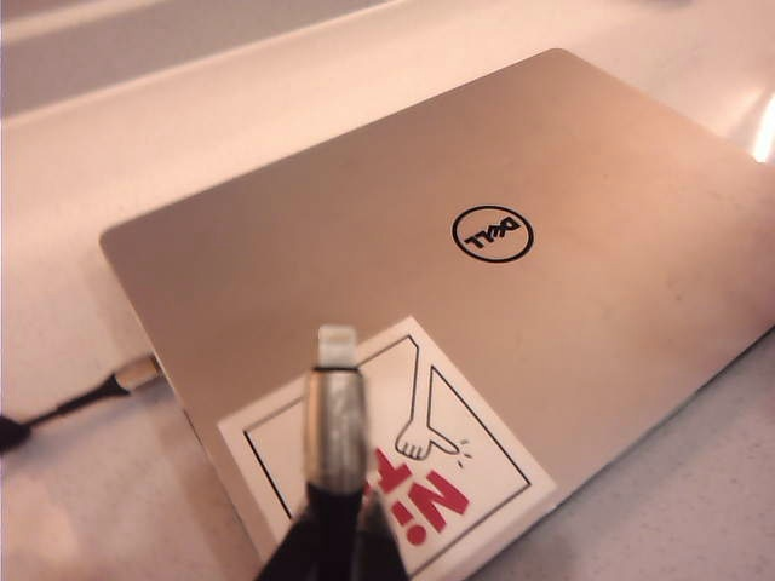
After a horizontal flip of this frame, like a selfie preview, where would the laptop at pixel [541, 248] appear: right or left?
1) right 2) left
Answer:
2
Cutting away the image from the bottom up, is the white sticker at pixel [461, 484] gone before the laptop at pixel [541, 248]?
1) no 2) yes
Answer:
2
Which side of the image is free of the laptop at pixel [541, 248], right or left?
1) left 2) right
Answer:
1
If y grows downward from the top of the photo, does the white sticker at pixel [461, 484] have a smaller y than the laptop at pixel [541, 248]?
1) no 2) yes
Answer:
1
